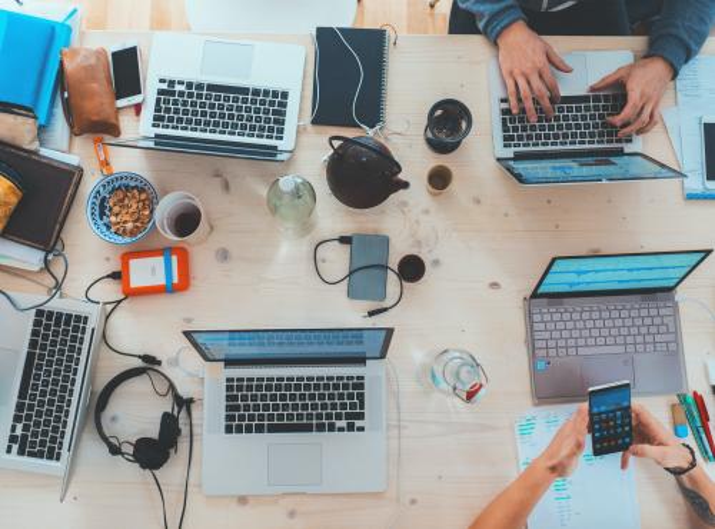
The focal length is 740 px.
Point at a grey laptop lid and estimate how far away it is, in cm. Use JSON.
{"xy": [291, 345], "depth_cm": 134.9}
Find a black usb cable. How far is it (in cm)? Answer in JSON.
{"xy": [109, 315], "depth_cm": 146.8}
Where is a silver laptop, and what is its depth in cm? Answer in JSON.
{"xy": [293, 411], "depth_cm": 141.9}
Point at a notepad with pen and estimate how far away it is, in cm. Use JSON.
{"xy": [349, 76], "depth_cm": 153.2}
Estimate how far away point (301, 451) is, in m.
1.413
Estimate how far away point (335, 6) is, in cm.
179.2
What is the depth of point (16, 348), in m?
1.407
